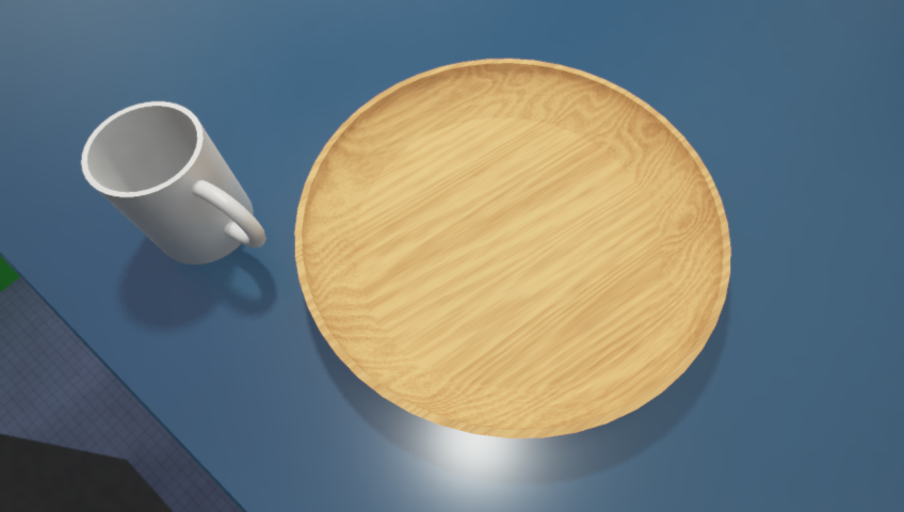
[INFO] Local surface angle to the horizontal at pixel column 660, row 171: 36 degrees
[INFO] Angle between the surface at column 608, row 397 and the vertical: 48 degrees
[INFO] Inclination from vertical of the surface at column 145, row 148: 0 degrees
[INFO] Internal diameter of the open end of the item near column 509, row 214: 265 millimetres
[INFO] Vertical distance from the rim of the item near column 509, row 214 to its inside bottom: 27 millimetres
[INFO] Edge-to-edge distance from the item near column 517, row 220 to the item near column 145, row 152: 17 millimetres
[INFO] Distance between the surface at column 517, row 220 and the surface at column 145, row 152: 247 millimetres
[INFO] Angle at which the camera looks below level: 63 degrees
